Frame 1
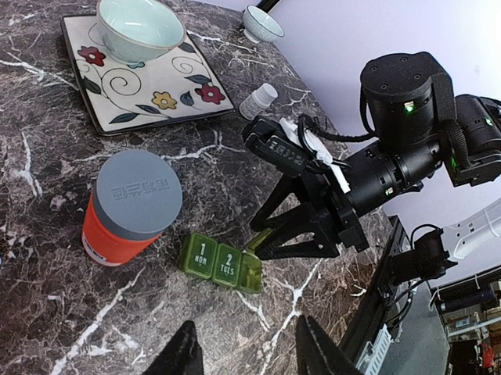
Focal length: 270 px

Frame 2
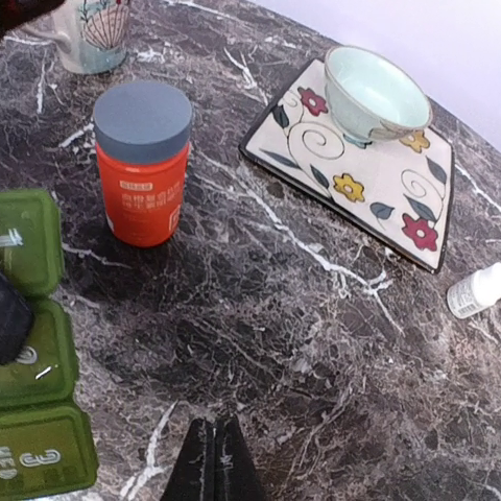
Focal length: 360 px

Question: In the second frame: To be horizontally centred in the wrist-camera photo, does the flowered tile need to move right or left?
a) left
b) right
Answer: a

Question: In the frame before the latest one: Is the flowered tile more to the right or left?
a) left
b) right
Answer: a

